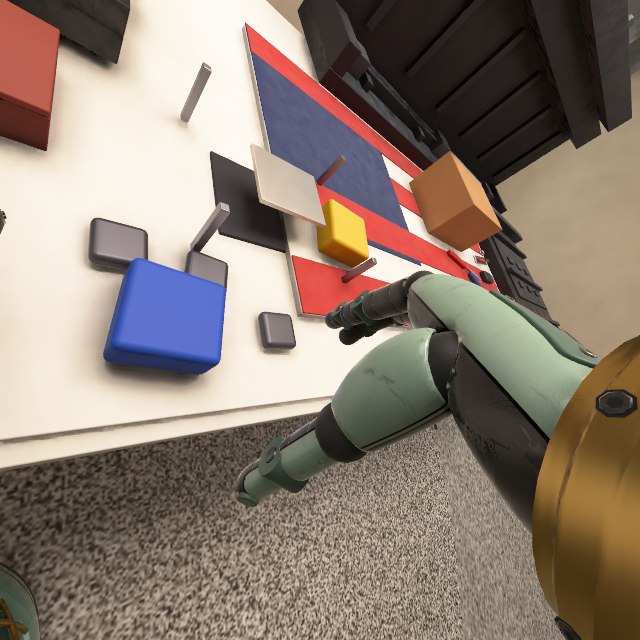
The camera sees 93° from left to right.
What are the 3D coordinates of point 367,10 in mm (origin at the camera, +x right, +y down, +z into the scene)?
(142, -926, 904)

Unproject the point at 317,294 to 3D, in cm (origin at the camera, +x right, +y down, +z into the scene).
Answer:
(-0.4, -4.3, 51.3)

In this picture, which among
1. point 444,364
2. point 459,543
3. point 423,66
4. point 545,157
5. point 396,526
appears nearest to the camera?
point 444,364

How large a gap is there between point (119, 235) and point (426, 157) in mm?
1280

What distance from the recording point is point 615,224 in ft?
9.13

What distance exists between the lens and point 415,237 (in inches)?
36.78

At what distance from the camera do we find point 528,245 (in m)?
3.27

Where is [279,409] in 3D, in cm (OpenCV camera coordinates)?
(-5.5, 12.1, 40.9)

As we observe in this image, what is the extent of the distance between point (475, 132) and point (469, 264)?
2.244 ft

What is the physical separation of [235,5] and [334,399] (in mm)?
1065

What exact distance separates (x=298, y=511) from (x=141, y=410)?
1.06m

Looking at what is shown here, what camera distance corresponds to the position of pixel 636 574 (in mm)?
29

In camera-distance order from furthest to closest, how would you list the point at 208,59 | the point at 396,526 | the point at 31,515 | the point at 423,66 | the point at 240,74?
the point at 396,526
the point at 423,66
the point at 31,515
the point at 240,74
the point at 208,59

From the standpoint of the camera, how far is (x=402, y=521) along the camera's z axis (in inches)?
58.26

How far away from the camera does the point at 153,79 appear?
18.58 inches

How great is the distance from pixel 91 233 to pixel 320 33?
39.53 inches

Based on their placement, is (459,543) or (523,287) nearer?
(523,287)

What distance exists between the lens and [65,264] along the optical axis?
0.30m

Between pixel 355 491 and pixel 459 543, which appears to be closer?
pixel 355 491

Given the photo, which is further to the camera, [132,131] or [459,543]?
[459,543]

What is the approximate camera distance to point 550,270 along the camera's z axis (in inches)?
122.39

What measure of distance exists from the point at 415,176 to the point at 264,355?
3.572 feet

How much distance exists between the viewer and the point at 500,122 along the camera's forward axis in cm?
139.0
